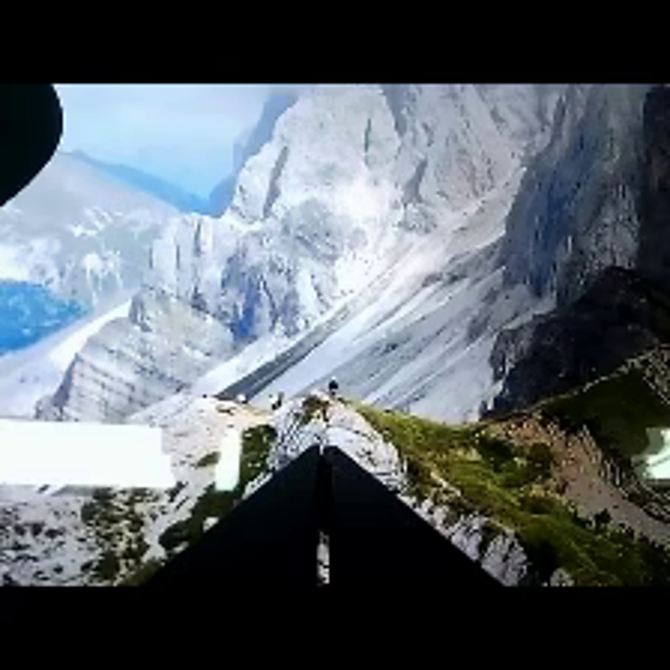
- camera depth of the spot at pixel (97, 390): 46 cm
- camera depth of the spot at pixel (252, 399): 49 cm
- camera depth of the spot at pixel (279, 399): 49 cm
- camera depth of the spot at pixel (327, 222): 50 cm
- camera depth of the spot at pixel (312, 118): 50 cm
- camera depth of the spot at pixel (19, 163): 46 cm
